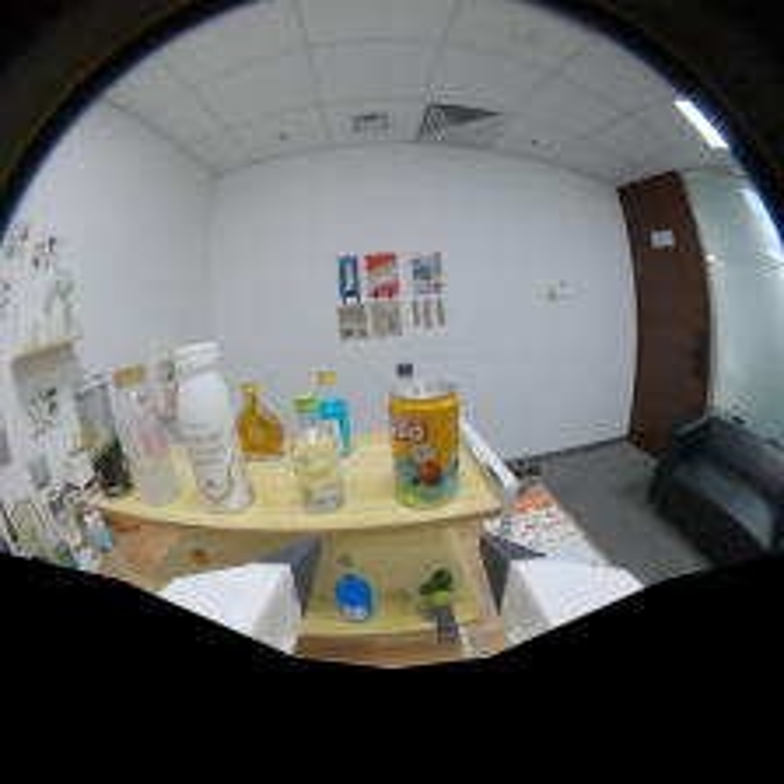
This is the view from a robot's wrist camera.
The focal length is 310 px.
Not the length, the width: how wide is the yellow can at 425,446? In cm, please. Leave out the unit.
4.7
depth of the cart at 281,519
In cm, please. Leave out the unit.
22.8
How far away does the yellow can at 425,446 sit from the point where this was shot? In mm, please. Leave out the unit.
219
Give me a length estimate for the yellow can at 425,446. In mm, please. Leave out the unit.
99
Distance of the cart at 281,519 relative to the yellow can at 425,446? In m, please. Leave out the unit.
0.134
